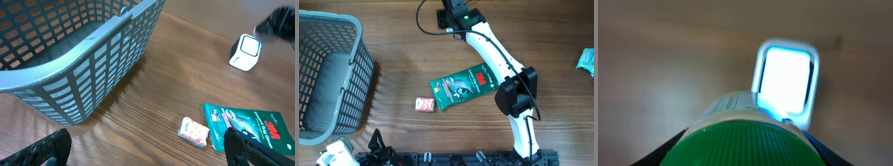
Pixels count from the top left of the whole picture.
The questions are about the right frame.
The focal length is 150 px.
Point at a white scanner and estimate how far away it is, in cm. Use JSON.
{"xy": [786, 81], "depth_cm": 21.4}
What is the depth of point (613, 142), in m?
0.28
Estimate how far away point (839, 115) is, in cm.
26.5
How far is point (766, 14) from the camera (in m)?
0.34
